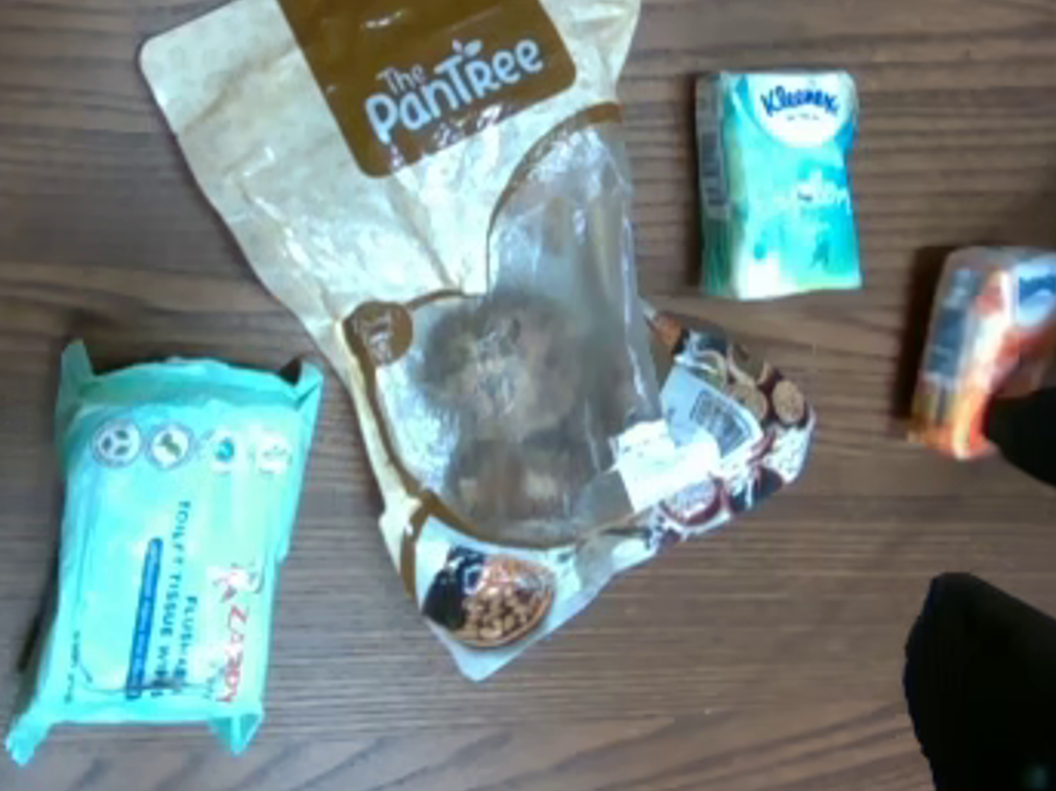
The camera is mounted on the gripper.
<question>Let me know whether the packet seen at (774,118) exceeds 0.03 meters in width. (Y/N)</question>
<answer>Y</answer>
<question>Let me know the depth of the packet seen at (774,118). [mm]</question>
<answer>323</answer>
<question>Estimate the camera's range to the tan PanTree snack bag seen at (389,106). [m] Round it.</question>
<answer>0.29</answer>
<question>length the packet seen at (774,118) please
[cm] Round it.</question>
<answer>7</answer>
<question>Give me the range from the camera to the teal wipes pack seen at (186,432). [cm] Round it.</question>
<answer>29</answer>
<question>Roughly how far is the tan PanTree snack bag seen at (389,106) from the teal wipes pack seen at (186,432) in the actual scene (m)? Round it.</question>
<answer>0.11</answer>
